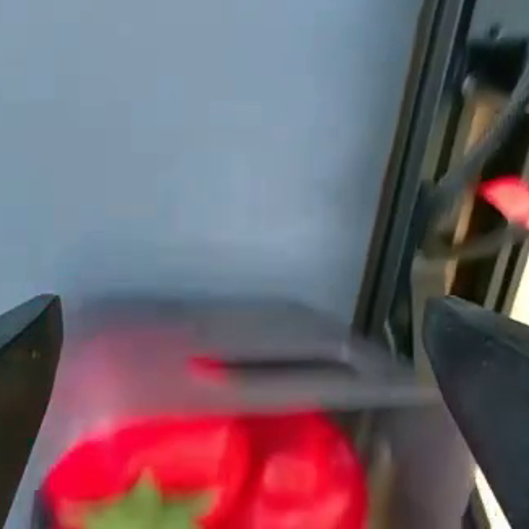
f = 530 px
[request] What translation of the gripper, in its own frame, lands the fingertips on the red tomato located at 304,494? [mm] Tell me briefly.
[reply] You'd move 20 millimetres to the right, 88 millimetres down and 40 millimetres forward.
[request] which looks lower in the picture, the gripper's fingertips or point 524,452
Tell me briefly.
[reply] Point 524,452 is lower in the picture.
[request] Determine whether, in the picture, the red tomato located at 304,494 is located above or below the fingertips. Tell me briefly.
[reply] The red tomato located at 304,494 appears below the fingertips in the picture.
